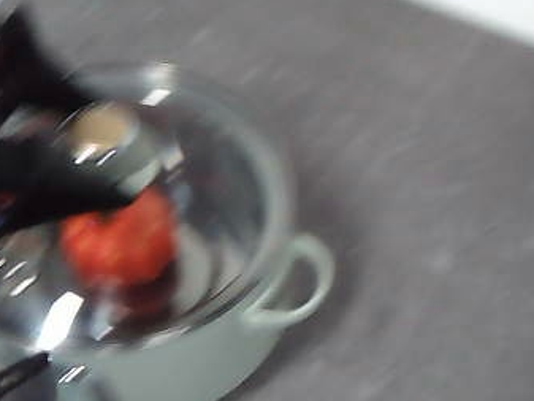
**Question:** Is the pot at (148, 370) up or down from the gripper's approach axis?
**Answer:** Down.

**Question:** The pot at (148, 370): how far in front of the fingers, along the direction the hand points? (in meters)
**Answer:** Around 0.256 m.

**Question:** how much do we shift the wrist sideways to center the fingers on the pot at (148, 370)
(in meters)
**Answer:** Left: 0.095 m.

